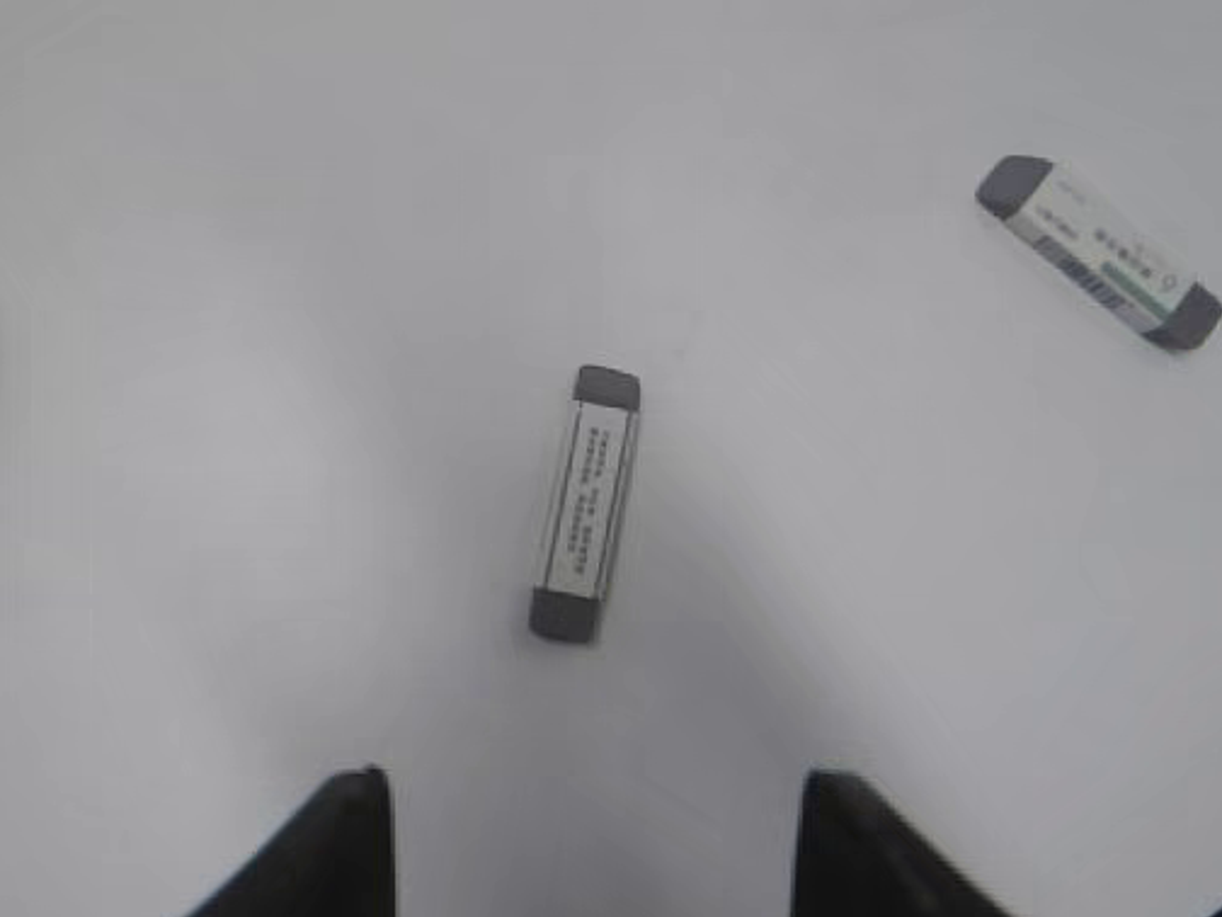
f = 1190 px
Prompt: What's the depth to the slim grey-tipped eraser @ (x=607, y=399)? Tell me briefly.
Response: About 11 inches from the camera.

